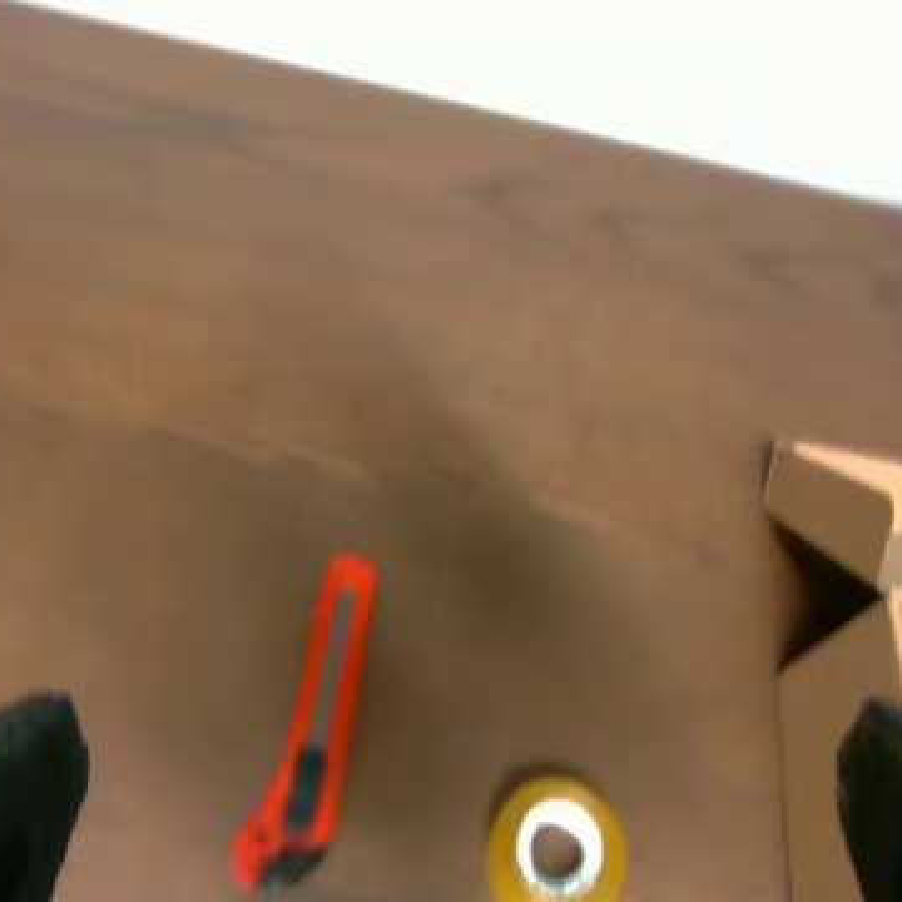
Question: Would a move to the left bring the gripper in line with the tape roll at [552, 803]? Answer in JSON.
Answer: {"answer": false}

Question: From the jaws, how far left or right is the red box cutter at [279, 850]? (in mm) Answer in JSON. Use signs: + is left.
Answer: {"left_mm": 71}

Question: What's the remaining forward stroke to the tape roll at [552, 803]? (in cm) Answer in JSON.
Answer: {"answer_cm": 16.8}

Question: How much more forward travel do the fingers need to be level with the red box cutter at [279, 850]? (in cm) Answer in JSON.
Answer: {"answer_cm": 15.2}

